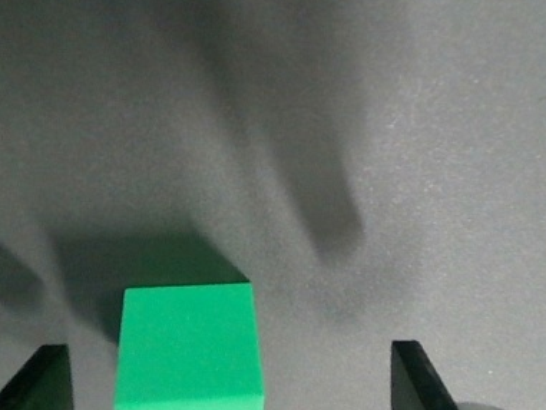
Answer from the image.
Input: What's the lateral misalignment of the green cube relative to the jaws? Roughly is fine. Use a full sentence.
Output: The left/right gap between the gripper fingers and the green cube measures 8 millimeters to the left.
